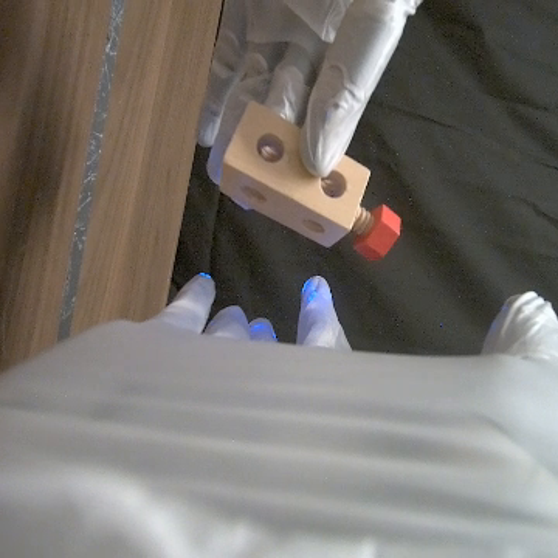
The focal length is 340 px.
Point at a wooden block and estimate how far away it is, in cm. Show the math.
Position in the image: (267, 179)
Edge pixels: (230, 145), (359, 209)
Size in pixels = sqrt((359 - 230)^2 + (209 - 145)^2) = 144 px
Actual size: about 6.0 cm
Depth = focal length * actual size / size in pixels = 340 * 6.0 / 144 = 14.2 cm
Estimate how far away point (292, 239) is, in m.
0.582
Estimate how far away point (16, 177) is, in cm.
22.6
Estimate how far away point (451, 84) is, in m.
0.618
